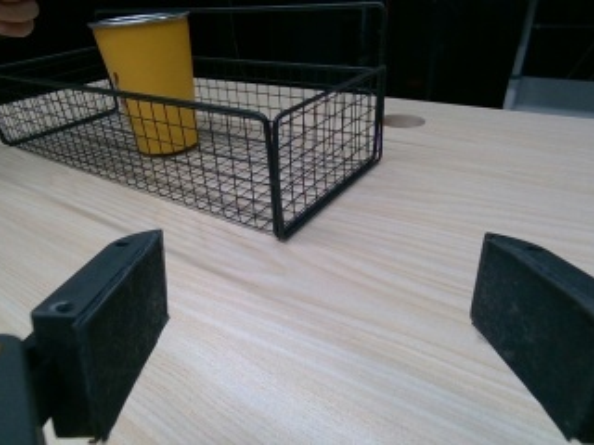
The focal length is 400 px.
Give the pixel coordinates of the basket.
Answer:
(323, 139)

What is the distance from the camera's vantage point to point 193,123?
357 mm

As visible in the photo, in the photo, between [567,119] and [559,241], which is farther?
[567,119]

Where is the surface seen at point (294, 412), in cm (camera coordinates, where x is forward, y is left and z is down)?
(15.2, 0.1, 7.2)

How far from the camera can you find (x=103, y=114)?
50.5 cm

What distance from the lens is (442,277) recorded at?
0.21 m

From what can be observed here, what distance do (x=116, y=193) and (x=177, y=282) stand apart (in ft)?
0.45

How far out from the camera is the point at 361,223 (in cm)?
26.5

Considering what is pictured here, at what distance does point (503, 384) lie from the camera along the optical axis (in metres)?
0.16

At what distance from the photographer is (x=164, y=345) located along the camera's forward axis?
0.18 metres

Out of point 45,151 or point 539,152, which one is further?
point 45,151

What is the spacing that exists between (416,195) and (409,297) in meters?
0.11

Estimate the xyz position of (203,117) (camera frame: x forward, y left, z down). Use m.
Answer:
(0.476, 0.112, -0.125)

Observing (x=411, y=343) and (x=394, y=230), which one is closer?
(x=411, y=343)

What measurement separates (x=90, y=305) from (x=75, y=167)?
13.91 inches

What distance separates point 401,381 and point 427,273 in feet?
0.24

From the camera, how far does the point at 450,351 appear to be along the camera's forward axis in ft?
0.57

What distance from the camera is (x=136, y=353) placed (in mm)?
80
